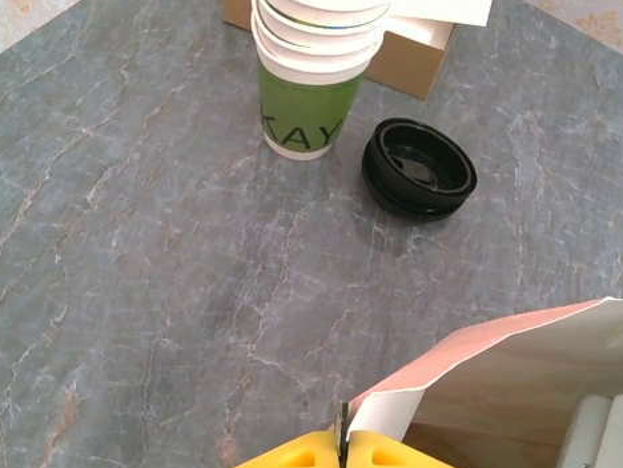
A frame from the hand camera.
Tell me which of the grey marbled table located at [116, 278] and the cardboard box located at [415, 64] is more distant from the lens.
Probably the cardboard box.
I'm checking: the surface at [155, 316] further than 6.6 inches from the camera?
yep
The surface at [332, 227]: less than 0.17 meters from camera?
nope
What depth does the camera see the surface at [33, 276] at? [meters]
Looks like 0.360 meters.
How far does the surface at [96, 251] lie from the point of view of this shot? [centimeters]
About 37.5 centimeters from the camera.
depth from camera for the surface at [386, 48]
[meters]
Approximately 0.457 meters.
